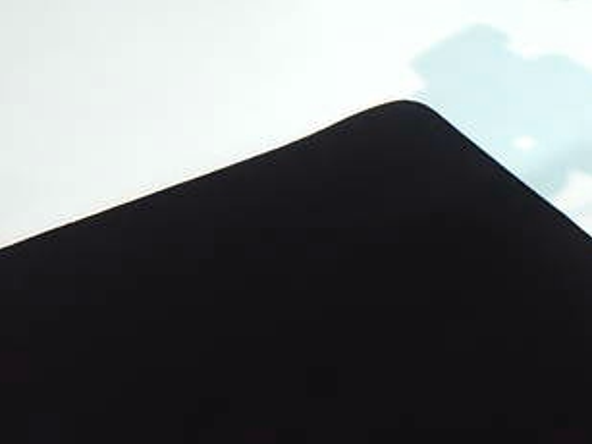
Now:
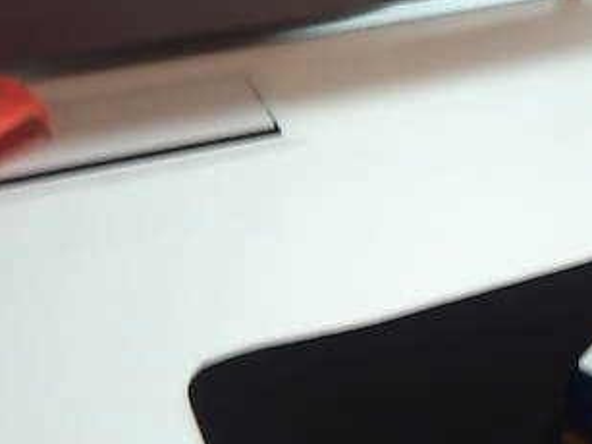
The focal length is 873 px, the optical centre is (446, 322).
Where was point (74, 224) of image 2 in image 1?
out of view
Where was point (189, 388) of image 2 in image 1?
out of view
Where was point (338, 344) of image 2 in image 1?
out of view
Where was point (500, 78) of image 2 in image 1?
out of view
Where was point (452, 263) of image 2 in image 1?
[61, 181]
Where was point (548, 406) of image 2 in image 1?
[198, 351]
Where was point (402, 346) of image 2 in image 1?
out of view
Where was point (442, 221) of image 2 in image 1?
[43, 125]
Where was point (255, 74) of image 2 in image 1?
out of view
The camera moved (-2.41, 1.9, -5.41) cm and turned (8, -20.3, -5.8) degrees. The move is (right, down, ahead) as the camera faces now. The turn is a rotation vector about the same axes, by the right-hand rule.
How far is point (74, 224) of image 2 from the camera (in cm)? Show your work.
Match in image 1: out of view, so can't triangulate
Depth by eye ≈ 52.3 cm
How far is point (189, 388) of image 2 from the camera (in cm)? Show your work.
Match in image 1: out of view, so can't triangulate
Depth by eye ≈ 42.5 cm
